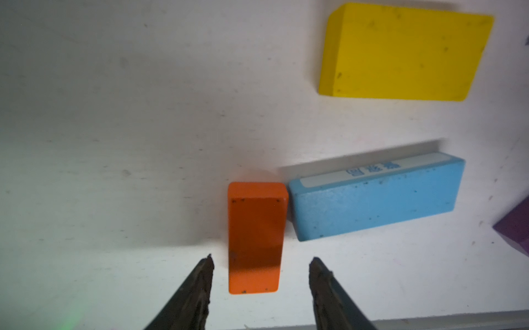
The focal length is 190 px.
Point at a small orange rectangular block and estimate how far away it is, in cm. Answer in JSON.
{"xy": [255, 237], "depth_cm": 9.4}
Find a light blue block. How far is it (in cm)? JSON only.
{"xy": [372, 199], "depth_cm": 9.6}
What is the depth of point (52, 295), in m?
0.116
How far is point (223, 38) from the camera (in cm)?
7.7
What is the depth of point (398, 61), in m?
0.074
